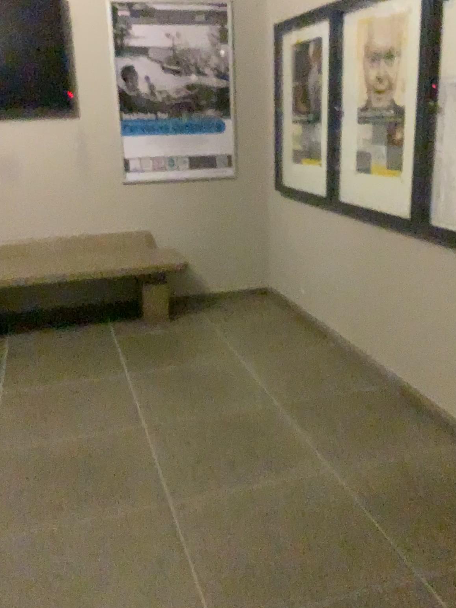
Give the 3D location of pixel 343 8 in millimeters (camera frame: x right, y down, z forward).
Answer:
(631, -1612, 3477)

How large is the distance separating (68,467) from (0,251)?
7.63ft

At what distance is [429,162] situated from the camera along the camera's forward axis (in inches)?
113

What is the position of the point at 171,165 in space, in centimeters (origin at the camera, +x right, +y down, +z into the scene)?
(-42, -104, 478)

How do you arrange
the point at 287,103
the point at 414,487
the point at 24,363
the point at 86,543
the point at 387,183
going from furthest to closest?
the point at 287,103 > the point at 24,363 > the point at 387,183 > the point at 414,487 > the point at 86,543

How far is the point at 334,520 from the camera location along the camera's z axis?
2.31 m

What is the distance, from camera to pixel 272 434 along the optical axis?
294 cm

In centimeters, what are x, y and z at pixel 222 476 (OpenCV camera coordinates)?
(-2, 71, 263)

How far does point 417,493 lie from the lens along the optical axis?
2.44 metres

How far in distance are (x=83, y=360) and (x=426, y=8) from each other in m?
2.65

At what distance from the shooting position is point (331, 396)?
3304mm

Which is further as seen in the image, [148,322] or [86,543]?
[148,322]

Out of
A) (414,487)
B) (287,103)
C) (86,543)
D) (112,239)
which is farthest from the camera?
(112,239)

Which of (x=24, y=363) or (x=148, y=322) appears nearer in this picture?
(x=24, y=363)

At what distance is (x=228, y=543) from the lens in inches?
87.0

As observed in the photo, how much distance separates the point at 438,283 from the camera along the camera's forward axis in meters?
2.92

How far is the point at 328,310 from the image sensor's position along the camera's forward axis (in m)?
4.12

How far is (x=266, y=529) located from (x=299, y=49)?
10.1 feet

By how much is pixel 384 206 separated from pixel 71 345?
85.4 inches

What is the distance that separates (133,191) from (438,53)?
2.60 metres

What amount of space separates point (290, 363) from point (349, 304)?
1.70 ft

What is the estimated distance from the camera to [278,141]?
466cm

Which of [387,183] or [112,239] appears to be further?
[112,239]
